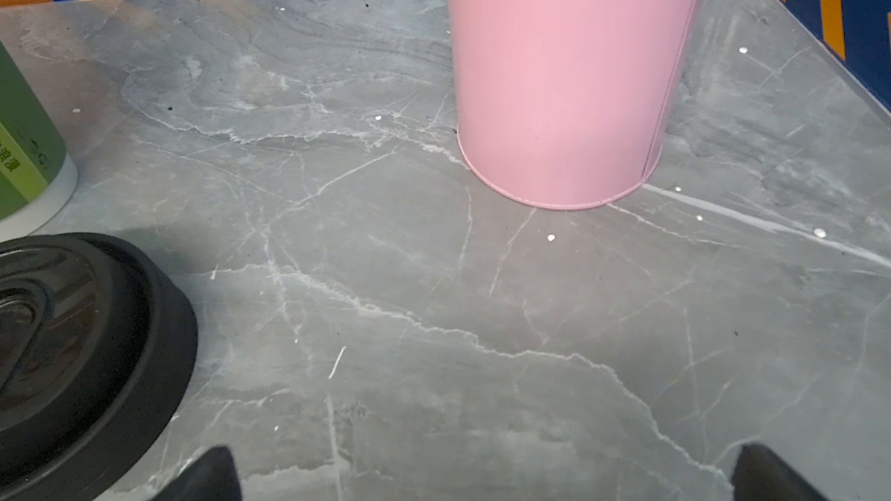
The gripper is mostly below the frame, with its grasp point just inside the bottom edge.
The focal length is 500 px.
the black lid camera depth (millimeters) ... 147
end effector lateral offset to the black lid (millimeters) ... left 139
